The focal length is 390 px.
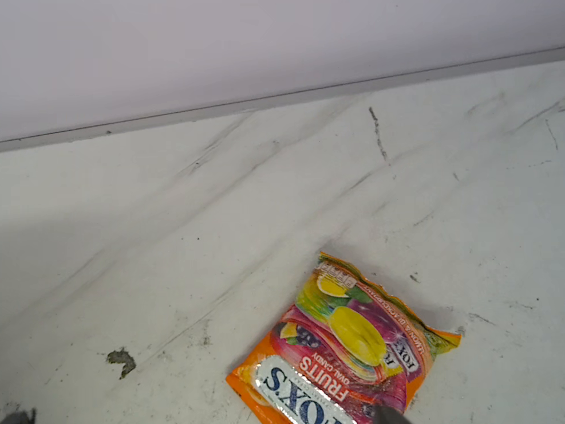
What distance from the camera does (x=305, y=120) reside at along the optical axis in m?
0.50

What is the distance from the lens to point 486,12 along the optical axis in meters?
0.49

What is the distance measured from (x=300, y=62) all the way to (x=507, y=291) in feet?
1.03

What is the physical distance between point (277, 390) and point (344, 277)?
114mm

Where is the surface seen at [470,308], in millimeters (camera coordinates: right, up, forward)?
(167, -84, 408)

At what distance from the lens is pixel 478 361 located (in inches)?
15.29

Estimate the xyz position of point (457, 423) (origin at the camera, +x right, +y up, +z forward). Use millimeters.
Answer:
(141, -166, 366)

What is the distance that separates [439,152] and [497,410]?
0.24m

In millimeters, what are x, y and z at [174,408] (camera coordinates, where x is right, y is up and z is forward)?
(-104, -174, 353)

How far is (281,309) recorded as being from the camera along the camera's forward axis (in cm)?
39.7

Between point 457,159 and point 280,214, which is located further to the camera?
point 457,159

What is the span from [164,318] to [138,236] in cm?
9.7

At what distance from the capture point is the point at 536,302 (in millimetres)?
414

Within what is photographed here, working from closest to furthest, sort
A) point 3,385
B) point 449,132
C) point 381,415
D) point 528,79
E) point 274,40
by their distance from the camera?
point 381,415 → point 3,385 → point 274,40 → point 449,132 → point 528,79

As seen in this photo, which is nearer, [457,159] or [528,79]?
[457,159]

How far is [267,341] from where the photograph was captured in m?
0.37

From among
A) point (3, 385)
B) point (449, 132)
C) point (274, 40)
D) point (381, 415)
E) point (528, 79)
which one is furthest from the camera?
point (528, 79)

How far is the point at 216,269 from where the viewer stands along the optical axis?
0.41 metres

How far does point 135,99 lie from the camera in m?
0.48

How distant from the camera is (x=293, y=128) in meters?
0.49

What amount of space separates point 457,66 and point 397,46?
89 millimetres

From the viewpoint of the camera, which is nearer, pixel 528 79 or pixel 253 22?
pixel 253 22

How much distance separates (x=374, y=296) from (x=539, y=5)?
0.37 m
